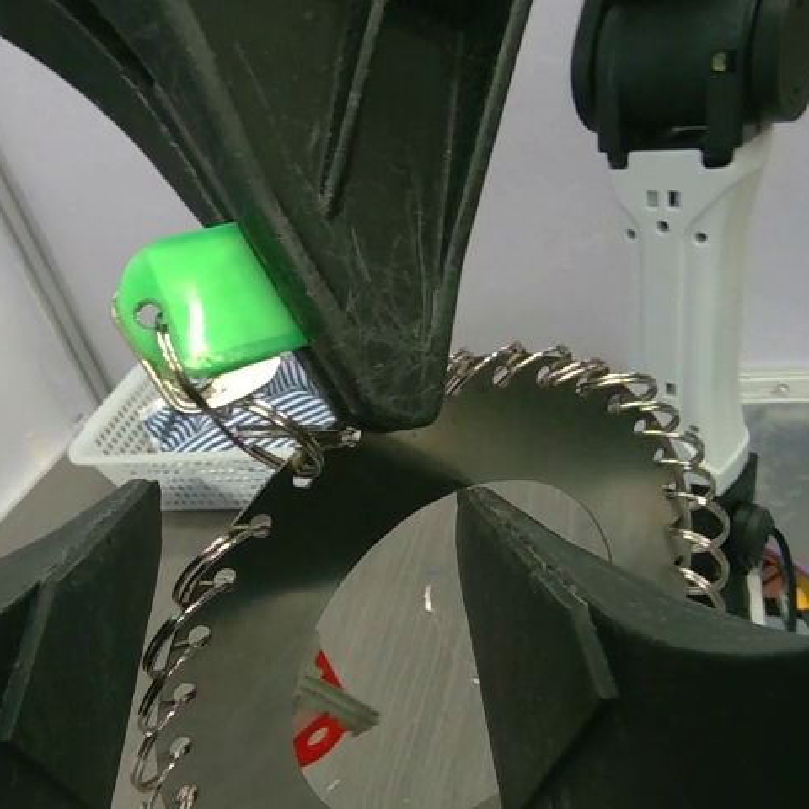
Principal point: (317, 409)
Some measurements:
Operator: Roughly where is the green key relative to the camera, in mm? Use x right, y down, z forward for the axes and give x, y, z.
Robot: (-19, -19, 107)
